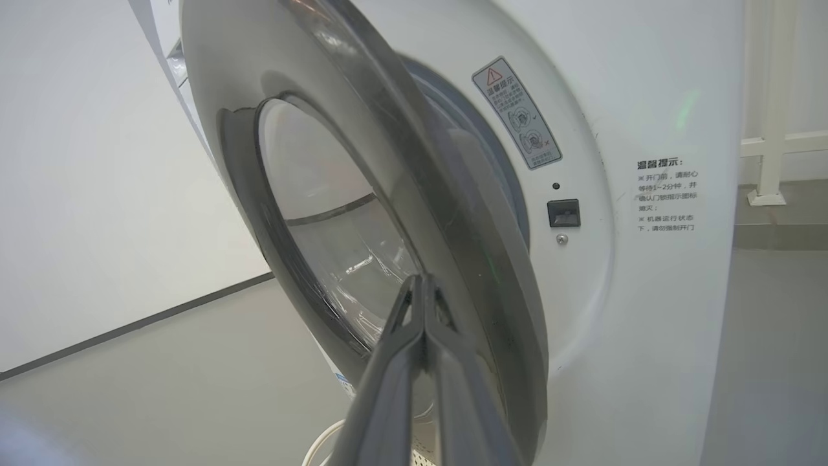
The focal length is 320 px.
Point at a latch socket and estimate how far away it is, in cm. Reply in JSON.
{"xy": [562, 213], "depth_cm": 21.9}
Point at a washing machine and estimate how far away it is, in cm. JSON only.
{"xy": [659, 310], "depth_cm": 19.5}
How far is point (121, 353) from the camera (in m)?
1.40
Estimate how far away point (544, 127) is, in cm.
19.7
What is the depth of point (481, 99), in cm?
21.4
